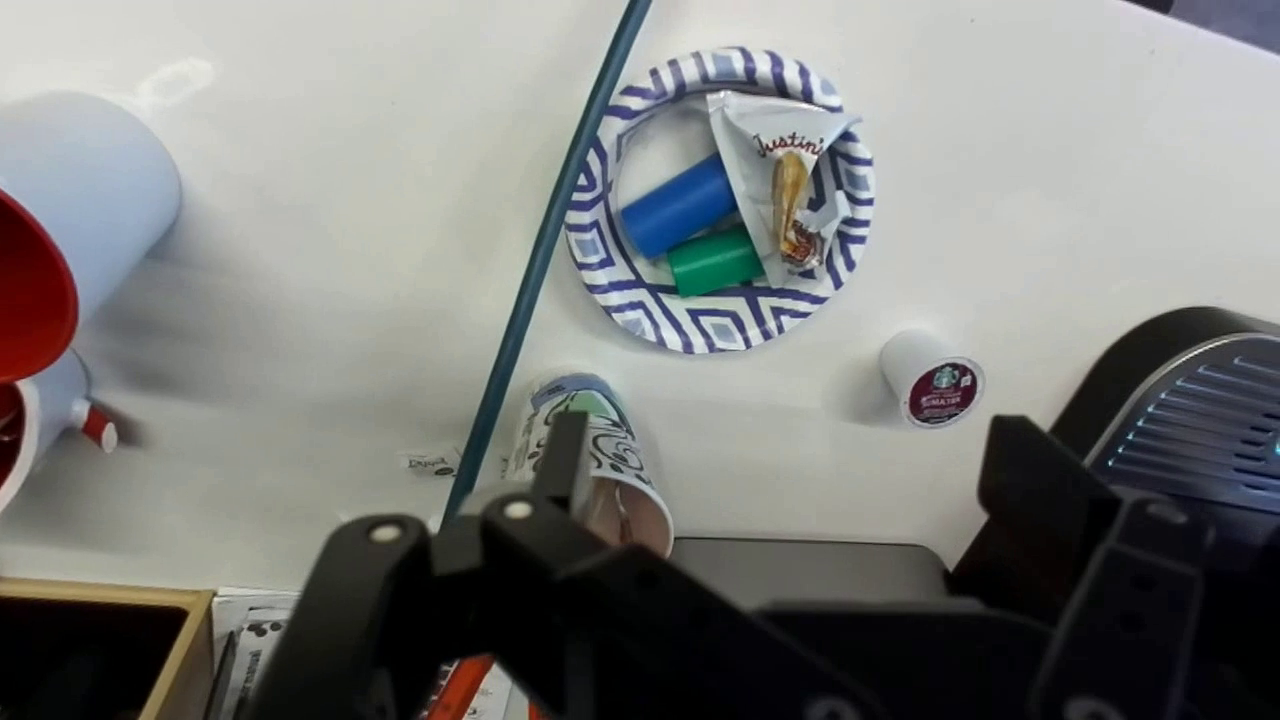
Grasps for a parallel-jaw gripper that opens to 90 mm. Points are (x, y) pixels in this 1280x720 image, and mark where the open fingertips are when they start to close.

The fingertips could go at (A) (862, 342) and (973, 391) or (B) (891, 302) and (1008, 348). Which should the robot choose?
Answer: A

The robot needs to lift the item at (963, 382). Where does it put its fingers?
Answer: [[872, 403], [971, 330]]

